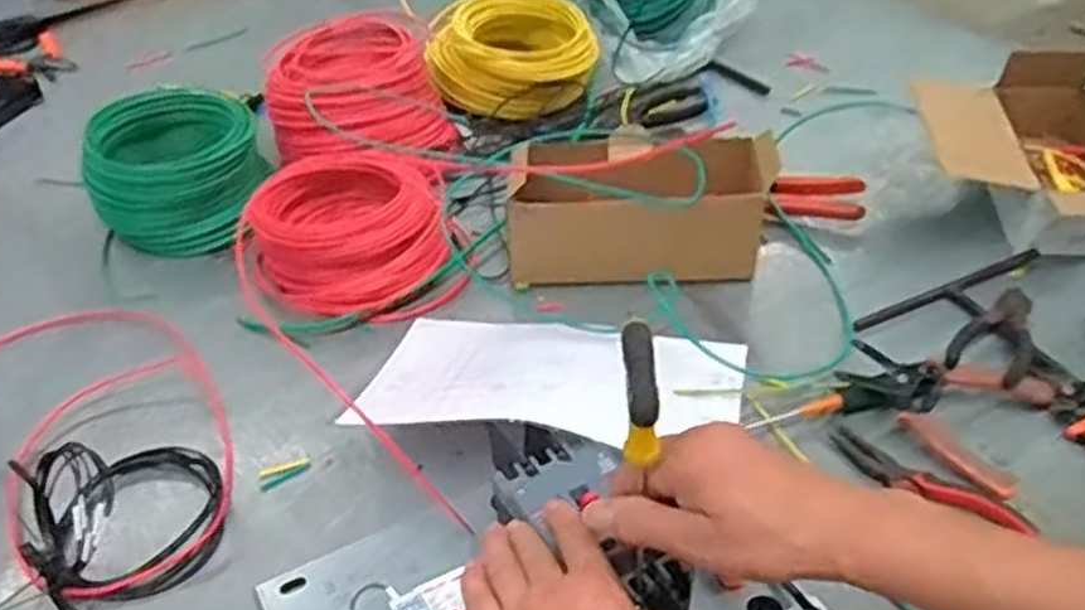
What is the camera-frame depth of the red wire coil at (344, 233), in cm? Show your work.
Edge pixels: (239, 238), (450, 238)
Physical size parallel to the image plane ≈ 20.2 cm
Apparent size = 450 − 239 = 211 px
Focal length ≈ 950 px
Distance from the camera = focal length × physical size ÷ apparent size = 950 × 20.2 ÷ 211 = 90.9 cm
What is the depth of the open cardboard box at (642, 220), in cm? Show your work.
Edge pixels: (506, 213), (769, 208)
Physical size parallel to the image plane ≈ 24.1 cm
Apparent size = √((769 − 506)² + (213 − 208)²) = 263 px
Distance from the camera = focal length × physical size ÷ apparent size = 950 × 24.1 ÷ 263 = 87.1 cm
